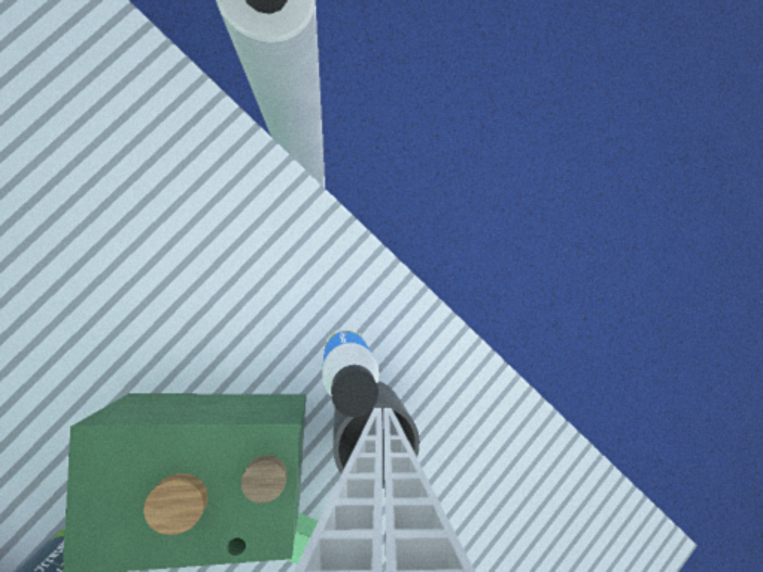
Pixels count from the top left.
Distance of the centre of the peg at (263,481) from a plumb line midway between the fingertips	12 cm
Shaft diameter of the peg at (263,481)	3 cm
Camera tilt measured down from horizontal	81°
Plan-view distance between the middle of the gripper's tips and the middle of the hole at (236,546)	17 cm
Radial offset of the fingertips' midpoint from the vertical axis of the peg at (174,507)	17 cm
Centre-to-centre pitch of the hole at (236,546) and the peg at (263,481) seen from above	6 cm
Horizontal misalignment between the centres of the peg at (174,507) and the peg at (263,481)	6 cm
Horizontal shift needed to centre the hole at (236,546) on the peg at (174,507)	6 cm
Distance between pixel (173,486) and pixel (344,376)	16 cm
